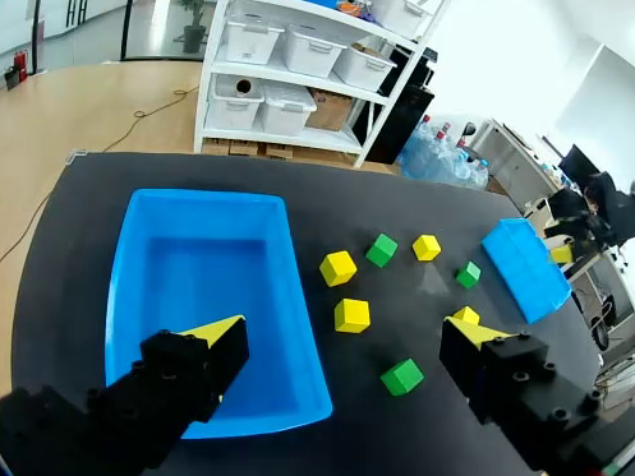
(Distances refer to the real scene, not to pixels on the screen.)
what is distance between the spot at [343, 398] and the spot at [235, 81]
Use a full sentence. The spot at [235, 81] lies at a distance from the spot at [343, 398] of about 1443 mm.
What's the range from the camera to the spot at [429, 167]? Use a full sentence. The spot at [429, 167] sits 1756 mm from the camera.
Determine whether the spot at [235, 81] or the spot at [343, 398] is closer to the camera. Use a full sentence. Between the spot at [235, 81] and the spot at [343, 398], the one that comes first in depth is the spot at [343, 398].
How far is the spot at [535, 152] from where the picture was taken? Use a full sentence. Measured from the camera, the spot at [535, 152] is 2088 mm away.
If I'm looking through this camera, how far away is the spot at [426, 41]? Use a full sentence. Measured from the camera, the spot at [426, 41] is 1120 mm away.
So how far away from us is the spot at [414, 50] in this picture? Use a full sentence. The distance between the lens and the spot at [414, 50] is 1165 mm.
Measure how far the spot at [535, 152] and the spot at [414, 50] are from each other. Use a full sentence. The actual distance between the spot at [535, 152] and the spot at [414, 50] is close to 2049 mm.
